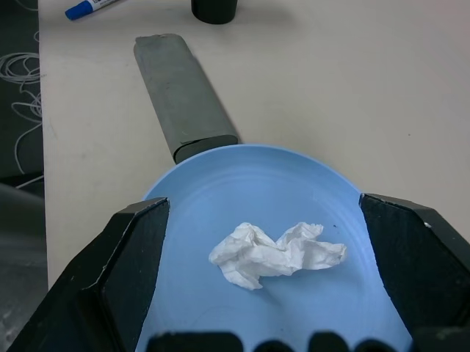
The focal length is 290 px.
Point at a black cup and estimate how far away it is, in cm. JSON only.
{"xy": [216, 14], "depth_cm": 35.0}
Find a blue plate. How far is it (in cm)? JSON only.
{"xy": [269, 187], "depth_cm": 22.9}
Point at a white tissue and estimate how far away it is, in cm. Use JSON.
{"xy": [247, 256], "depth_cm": 18.3}
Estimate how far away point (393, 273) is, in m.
0.082
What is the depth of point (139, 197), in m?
0.219
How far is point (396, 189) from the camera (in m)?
0.259
